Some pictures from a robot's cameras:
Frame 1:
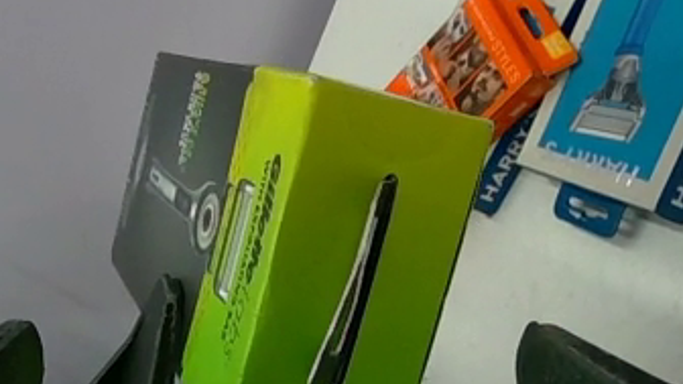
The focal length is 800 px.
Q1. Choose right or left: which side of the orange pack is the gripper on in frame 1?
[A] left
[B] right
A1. A

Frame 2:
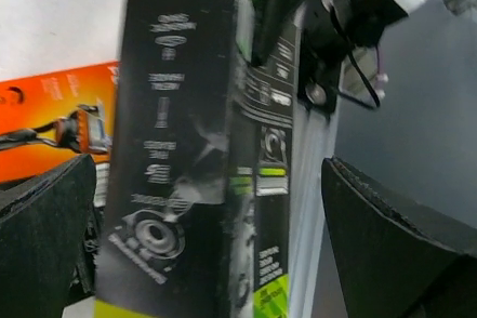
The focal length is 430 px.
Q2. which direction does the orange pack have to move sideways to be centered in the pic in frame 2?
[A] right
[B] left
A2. A

